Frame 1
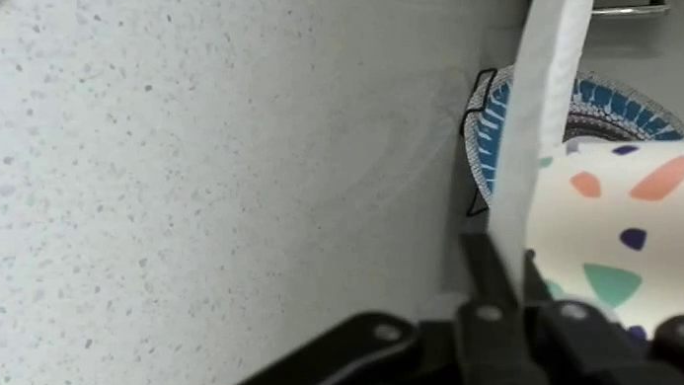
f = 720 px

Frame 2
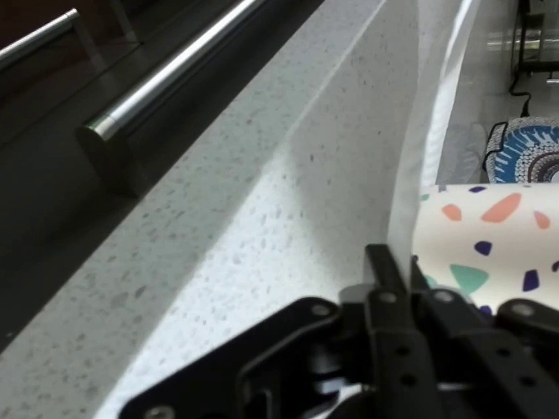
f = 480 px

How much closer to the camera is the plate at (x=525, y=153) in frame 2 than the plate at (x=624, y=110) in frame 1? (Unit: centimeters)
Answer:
14.0 centimeters.
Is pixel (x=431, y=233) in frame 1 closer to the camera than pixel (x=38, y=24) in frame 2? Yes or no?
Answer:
No.
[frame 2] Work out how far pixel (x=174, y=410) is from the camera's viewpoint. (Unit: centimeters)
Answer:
8.5 centimeters.
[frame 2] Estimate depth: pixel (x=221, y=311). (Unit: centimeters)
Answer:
14.3 centimeters.
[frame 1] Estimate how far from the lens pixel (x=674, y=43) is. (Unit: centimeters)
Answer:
125.9 centimeters.
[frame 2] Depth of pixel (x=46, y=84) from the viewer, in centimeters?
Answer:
34.2 centimeters.
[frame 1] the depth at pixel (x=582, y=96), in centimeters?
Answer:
100.0 centimeters.
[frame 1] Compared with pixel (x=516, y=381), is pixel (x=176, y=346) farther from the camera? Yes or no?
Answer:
Yes.
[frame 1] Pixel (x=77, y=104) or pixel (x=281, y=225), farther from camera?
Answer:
Pixel (x=281, y=225).
